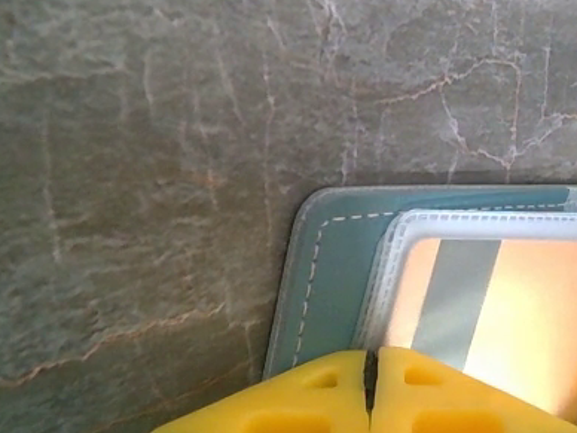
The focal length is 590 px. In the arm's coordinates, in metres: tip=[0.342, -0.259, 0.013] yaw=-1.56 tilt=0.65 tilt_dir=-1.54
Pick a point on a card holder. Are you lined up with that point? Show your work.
Card holder: pixel (339, 265)
Spot straight below the gripper: (352, 362)
Error right in the picture ≈ -0.004 m
Error up in the picture ≈ 0.022 m
Picture right, in the arm's axes = (cos(yaw), sin(yaw)) = (cos(-1.56), sin(-1.56)) = (0.011, -1.000)
Picture up, in the arm's axes = (-sin(yaw), cos(yaw)) = (1.000, 0.011)
Move = error right × picture right + error up × picture up = -0.004 × (0.011, -1.000) + 0.022 × (1.000, 0.011) = (0.022, 0.004) m
Goal = tip + move = (0.342, -0.259) + (0.022, 0.004) = (0.364, -0.255) m
Length of the move = √(0.022² + 0.004²) = 0.022 m
Lined up (within 0.02 m)? 0.022 ≥ 0.02, so no
